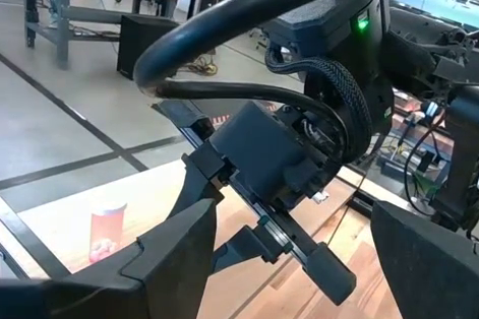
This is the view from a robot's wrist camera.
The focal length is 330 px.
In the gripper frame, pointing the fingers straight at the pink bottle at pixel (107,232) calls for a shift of 14 cm left and 9 cm down.
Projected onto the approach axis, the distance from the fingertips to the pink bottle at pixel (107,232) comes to 13 cm.
